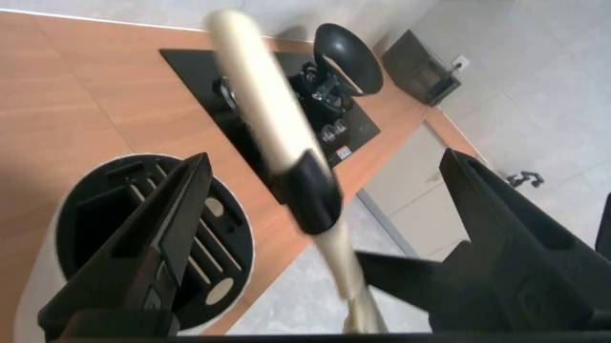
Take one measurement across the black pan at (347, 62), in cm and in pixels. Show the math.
True size ≈ 24.2 cm
Edge pixels: (315, 34), (379, 90)
Apparent size = √((379 - 315)² + (90 - 34)²) = 85 px
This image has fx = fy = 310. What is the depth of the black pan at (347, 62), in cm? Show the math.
Depth = focal length × true size / apparent size = 310 × 24.2 / 85 = 88.3 cm
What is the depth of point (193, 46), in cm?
63.2
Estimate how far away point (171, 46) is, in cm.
59.4
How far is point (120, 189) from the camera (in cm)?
22.4
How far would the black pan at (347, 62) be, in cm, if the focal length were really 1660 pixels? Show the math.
Depth = focal length × true size / apparent size = 1660 × 24.2 / 85 = 472.6 cm
